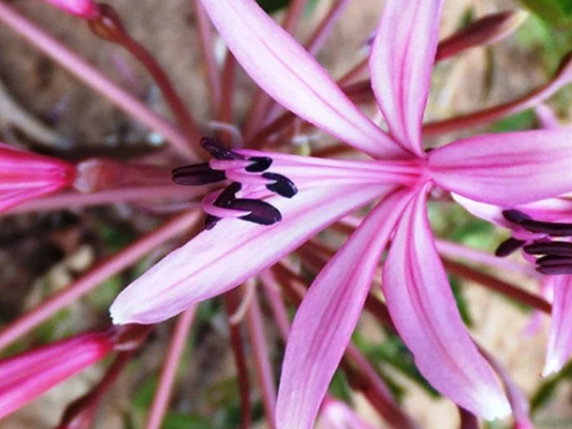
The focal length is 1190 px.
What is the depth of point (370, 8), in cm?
35.1
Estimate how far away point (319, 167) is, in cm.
15.3
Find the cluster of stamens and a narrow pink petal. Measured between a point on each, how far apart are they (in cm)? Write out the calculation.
Cluster of stamens: at (238, 187), depth: about 14.8 cm
Narrow pink petal: at (233, 254), depth: about 14.6 cm
Offset across the image: about 0.8 cm
Depth offset = 14.8 - 14.6 = 0.2 cm
Total distance = sqrt(offset across the image^2 + depth offset^2) = sqrt(0.8^2 + 0.2^2) = 0.8 cm
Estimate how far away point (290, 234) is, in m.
0.15
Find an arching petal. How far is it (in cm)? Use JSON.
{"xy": [413, 28], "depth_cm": 14.8}
